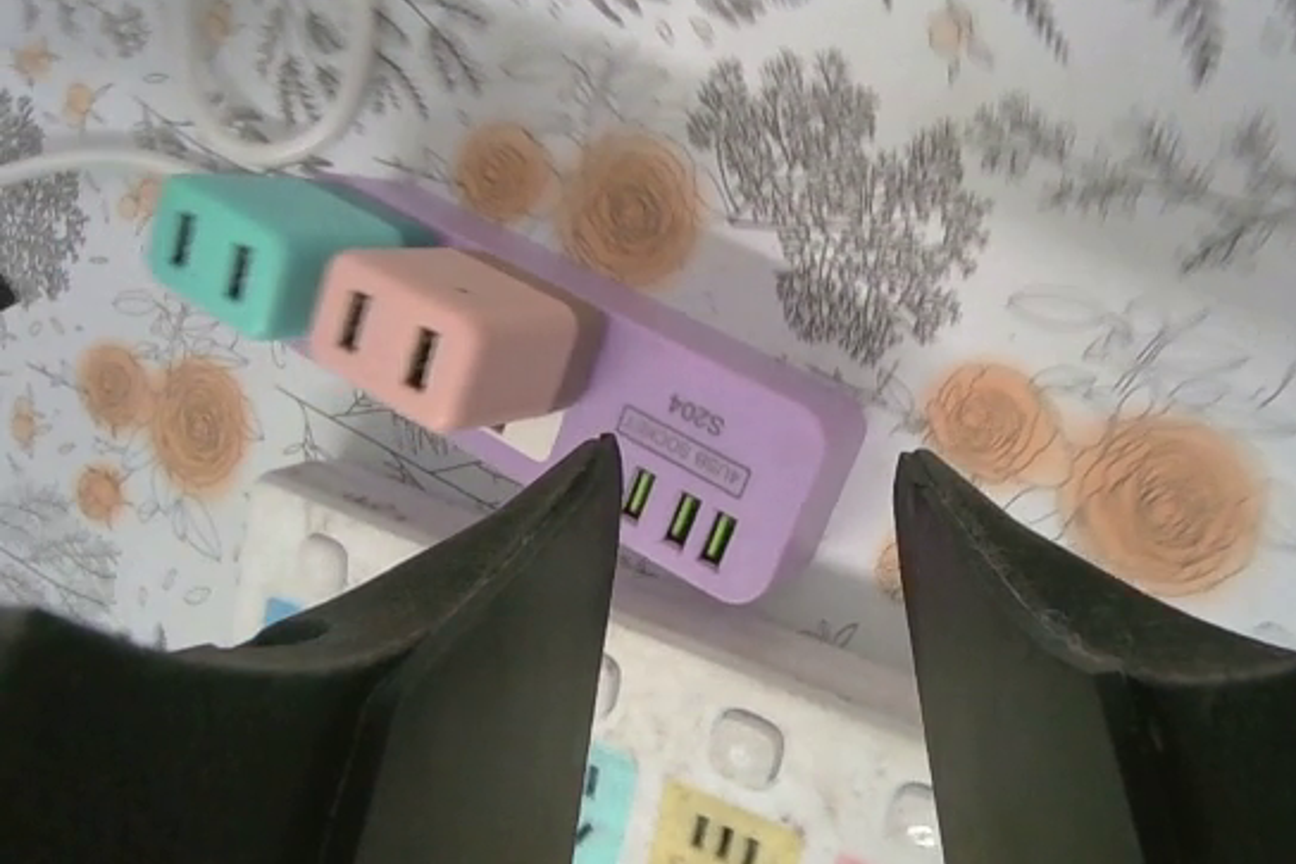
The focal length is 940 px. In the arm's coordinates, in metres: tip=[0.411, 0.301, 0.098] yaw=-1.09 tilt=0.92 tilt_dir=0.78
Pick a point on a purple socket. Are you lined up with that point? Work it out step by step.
Purple socket: pixel (775, 403)
Where the gripper would land if lowered vertically: (865, 431)
Offset right in the image ≈ -0.016 m
Offset up in the image ≈ 0.007 m
Image right, in the arm's axes = (cos(yaw), sin(yaw)) = (cos(-1.09), sin(-1.09)) = (0.462, -0.887)
Image up, in the arm's axes = (-sin(yaw), cos(yaw)) = (0.887, 0.462)
Move = offset right · image right + offset up · image up = -0.016 · (0.462, -0.887) + 0.007 · (0.887, 0.462) = (-0.001, 0.017) m
Goal = tip + move = (0.411, 0.301) + (-0.001, 0.017) = (0.410, 0.318) m
Length of the move = √((-0.001)² + 0.017²) = 0.017 m
Lined up (within 0.02 m)? 0.017 < 0.02, so yes
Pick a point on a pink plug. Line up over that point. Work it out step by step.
Pink plug: pixel (441, 336)
Where the gripper would land if lowered vertically: (865, 431)
Offset right in the image ≈ -0.065 m
Offset up in the image ≈ 0.020 m
Image right, in the arm's axes = (cos(yaw), sin(yaw)) = (cos(-1.09), sin(-1.09)) = (0.462, -0.887)
Image up, in the arm's axes = (-sin(yaw), cos(yaw)) = (0.887, 0.462)
Move = offset right · image right + offset up · image up = -0.065 · (0.462, -0.887) + 0.020 · (0.887, 0.462) = (-0.012, 0.067) m
Goal = tip + move = (0.411, 0.301) + (-0.012, 0.067) = (0.399, 0.368) m
Length of the move = √((-0.012)² + 0.067²) = 0.068 m
Lined up before the move (within 0.02 m)? 0.068 ≥ 0.02, so no
